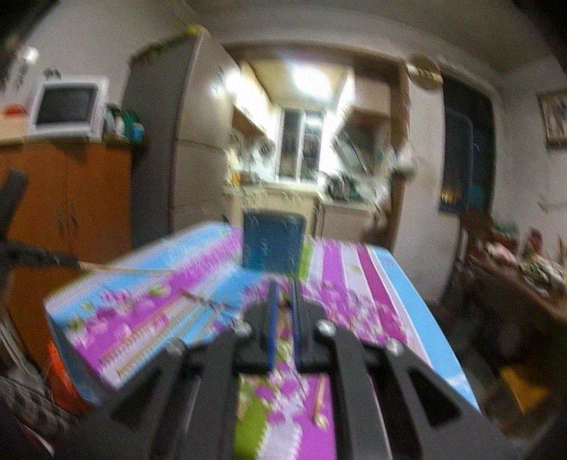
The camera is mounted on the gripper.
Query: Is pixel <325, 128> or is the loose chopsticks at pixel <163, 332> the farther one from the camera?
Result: pixel <325, 128>
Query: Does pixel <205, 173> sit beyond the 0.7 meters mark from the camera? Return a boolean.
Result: True
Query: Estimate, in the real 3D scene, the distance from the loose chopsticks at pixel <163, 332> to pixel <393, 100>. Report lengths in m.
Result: 2.1
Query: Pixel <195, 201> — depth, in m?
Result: 1.2
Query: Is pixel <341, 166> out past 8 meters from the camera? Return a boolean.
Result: False
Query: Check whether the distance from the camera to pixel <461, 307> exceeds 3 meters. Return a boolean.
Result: False
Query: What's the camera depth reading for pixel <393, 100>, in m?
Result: 1.5
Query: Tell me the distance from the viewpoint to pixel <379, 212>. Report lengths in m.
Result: 1.6
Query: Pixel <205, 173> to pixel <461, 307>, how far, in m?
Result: 2.1
